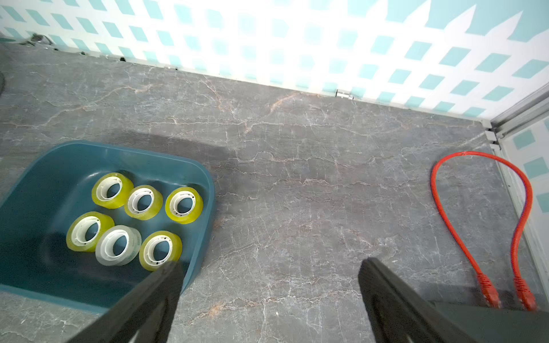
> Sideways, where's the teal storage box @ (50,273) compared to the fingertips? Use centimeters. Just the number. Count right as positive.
-28.9
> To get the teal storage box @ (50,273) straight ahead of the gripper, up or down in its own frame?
down
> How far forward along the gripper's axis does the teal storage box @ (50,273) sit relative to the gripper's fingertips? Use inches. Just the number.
4.0
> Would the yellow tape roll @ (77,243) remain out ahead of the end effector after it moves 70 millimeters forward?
yes
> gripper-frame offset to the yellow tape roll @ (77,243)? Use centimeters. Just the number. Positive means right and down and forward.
[-26.2, 11.4, 12.3]
